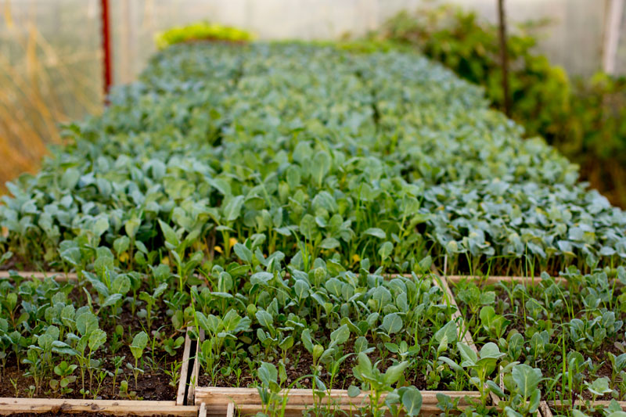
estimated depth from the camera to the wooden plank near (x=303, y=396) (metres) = 1.24
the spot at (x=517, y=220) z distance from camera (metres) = 1.65
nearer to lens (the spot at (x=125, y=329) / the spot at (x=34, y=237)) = spot at (x=125, y=329)
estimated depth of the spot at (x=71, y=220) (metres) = 1.66
